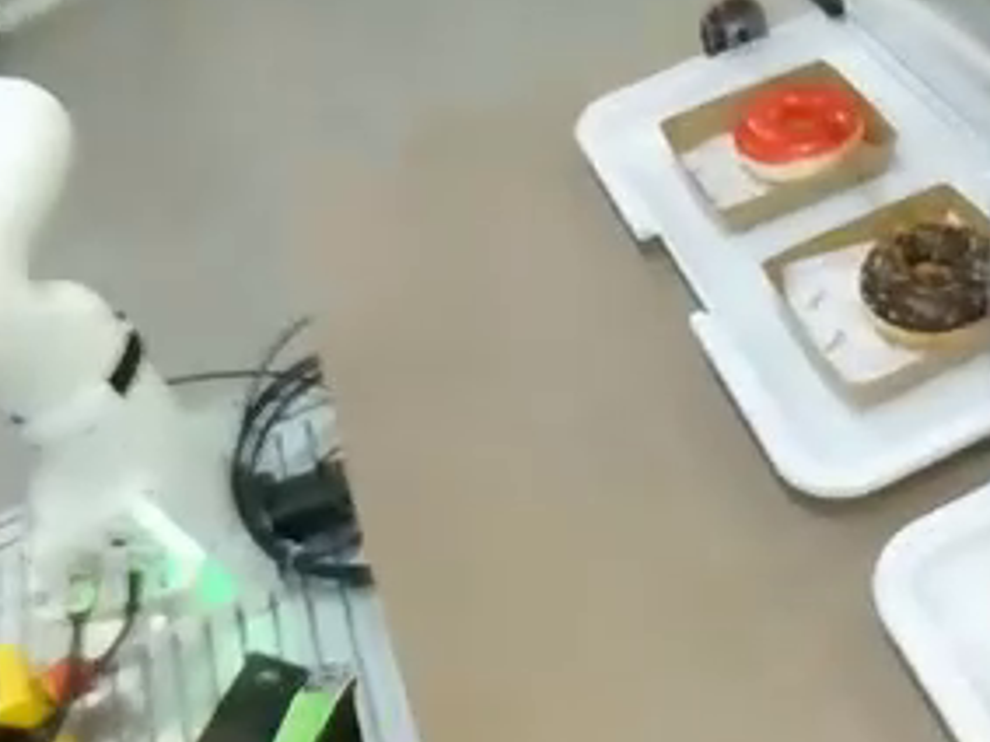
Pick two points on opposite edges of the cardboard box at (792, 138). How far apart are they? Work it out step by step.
Actual size ≈ 14.4 cm
Opposite edges: (692, 179), (874, 106)
Size in pixels = √((874 - 692)² + (179 - 106)²) = 196 px
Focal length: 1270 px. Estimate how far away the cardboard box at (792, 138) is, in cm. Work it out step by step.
Depth = focal length × actual size / size in pixels = 1270 × 14.4 / 196 = 93.3 cm
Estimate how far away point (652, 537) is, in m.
0.724
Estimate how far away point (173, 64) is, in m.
3.304
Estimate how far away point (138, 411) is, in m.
0.916
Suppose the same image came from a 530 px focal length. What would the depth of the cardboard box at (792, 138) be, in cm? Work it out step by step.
Depth = focal length × actual size / size in pixels = 530 × 14.4 / 196 = 38.9 cm
